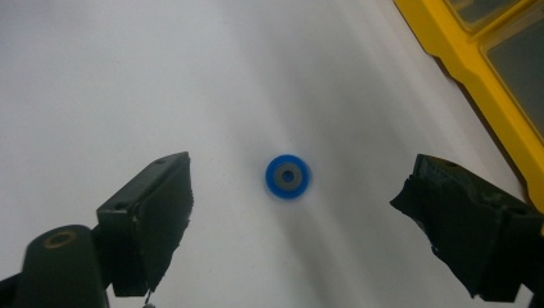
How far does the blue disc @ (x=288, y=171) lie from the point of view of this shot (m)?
It's roughly 0.186 metres from the lens.
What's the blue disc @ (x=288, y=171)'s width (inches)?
Around 1.1 inches, I'd say.
